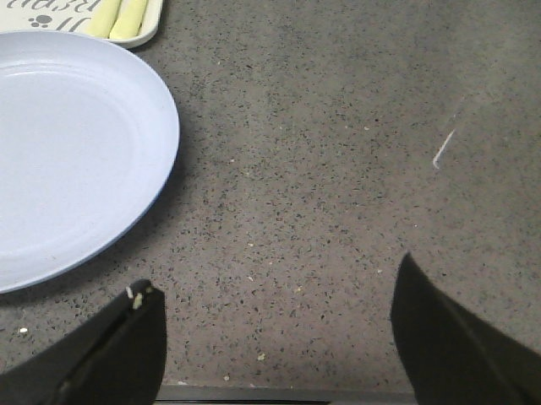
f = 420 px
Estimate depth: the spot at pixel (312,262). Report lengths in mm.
279 millimeters
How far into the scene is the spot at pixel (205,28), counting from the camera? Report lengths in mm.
409 millimeters
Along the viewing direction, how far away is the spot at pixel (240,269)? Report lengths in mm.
272 millimeters
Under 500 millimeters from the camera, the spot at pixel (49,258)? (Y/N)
Y
